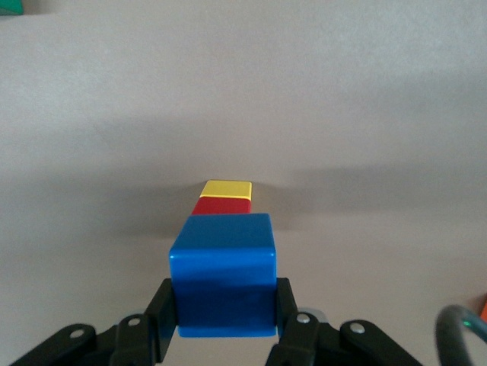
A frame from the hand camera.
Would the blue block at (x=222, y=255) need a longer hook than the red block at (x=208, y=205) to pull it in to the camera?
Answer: no
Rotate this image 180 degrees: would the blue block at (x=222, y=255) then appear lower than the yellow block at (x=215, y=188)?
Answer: no
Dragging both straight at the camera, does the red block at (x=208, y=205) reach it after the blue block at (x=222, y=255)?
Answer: yes
